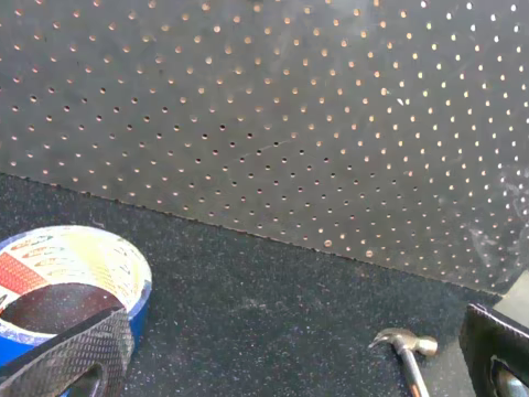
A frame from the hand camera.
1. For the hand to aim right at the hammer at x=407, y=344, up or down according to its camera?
Down.
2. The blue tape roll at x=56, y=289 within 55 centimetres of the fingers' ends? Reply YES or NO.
YES.
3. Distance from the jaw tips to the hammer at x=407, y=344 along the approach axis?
14.2 centimetres.
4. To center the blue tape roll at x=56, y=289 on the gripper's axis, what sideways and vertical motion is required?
Left by 16.9 centimetres / down by 9.7 centimetres.
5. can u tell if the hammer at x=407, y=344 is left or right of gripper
Right.
